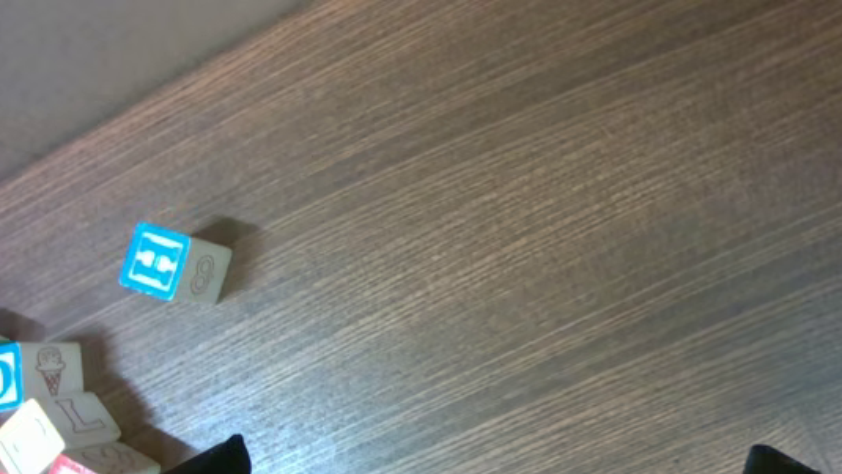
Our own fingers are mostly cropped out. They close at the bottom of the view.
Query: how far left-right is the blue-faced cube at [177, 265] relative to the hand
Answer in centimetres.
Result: left by 14.4
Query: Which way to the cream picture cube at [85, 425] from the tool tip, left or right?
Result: left
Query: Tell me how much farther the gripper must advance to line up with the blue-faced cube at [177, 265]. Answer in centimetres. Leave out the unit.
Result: 13.8
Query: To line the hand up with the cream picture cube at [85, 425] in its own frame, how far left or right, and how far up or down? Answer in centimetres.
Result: left by 19.7 / down by 9.2
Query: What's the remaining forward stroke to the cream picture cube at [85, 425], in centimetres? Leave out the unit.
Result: 11.8
